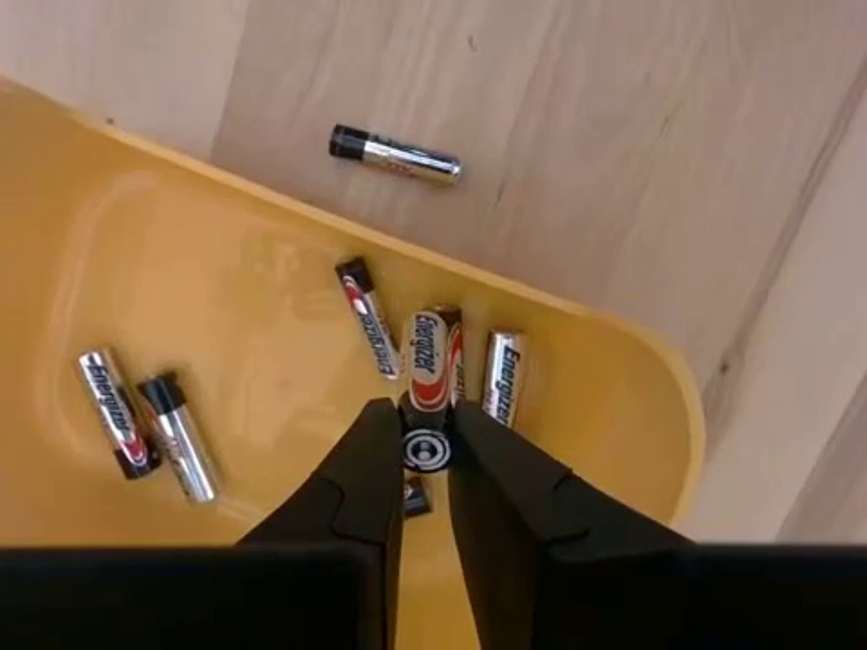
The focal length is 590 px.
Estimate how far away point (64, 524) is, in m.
0.199
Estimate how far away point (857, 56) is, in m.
0.183
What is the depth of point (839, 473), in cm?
21.1
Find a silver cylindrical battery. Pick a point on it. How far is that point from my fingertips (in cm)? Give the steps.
Where the fingertips would meet: at (424, 433), depth ≈ 11.0 cm
Silver cylindrical battery: at (177, 434), depth ≈ 20.9 cm
Ahead = object depth - fingertip depth = 20.9 - 11.0 = 9.9 cm
Right of the fingertips ≈ -7.9 cm
Down from the fingertips ≈ 1.8 cm
Total distance = sqrt(ahead^2 + right^2 + down^2) = sqrt(9.9^2 + (-7.9)^2 + 1.8^2) = 12.8 cm
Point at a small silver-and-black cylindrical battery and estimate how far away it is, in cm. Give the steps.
Location: (354, 145)
Opposite edges: (331, 138), (459, 172)
Size in the image = sqrt((459 - 331)^2 + (172 - 138)^2) = 132 px
Actual size ≈ 4.2 cm
Depth = focal length * actual size / size in the image = 590 * 4.2 / 132 = 18.8 cm
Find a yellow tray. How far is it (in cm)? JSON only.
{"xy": [114, 244], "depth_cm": 20.6}
